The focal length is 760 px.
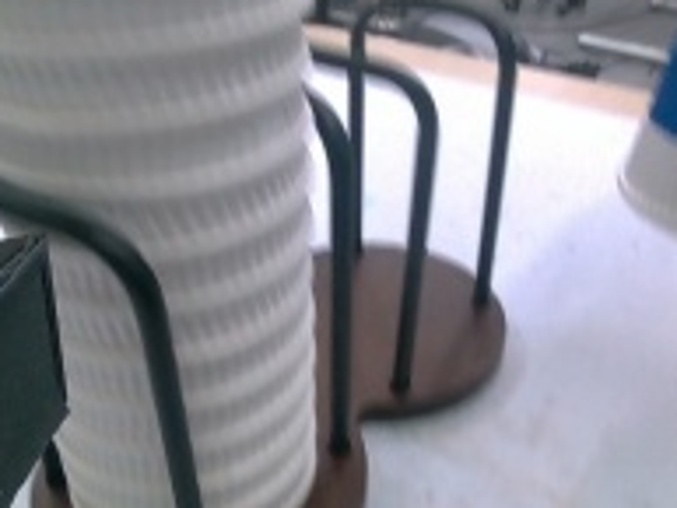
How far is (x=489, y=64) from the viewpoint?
632mm

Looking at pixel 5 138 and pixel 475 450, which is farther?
pixel 475 450

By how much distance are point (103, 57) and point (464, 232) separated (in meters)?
0.278

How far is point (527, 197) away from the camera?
42.9 centimetres

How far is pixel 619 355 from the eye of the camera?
31.3cm

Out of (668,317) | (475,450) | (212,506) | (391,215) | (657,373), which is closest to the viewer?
(212,506)

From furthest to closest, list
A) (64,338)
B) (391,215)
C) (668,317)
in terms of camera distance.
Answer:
(391,215) → (668,317) → (64,338)

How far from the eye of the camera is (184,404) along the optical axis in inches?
6.66

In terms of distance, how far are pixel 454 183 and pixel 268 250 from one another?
0.281 metres

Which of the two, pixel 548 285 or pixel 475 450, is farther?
pixel 548 285

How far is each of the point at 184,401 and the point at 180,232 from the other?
0.127ft

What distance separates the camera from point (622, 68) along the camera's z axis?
8.253 feet

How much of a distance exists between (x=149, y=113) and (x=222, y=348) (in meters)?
0.059

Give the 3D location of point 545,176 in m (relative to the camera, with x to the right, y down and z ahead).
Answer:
(0.122, -0.046, 0.452)

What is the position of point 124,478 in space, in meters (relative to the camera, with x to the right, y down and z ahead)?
(-0.056, 0.058, 0.196)

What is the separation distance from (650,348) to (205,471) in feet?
0.678

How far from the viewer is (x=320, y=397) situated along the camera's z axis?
271mm

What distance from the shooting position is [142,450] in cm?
18.9

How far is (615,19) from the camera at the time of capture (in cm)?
287.7

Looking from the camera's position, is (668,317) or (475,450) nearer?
(475,450)

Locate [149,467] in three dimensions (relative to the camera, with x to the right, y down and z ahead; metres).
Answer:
(-0.048, 0.054, 0.192)

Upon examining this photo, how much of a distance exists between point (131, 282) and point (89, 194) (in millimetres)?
21

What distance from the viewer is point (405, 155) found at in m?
0.474
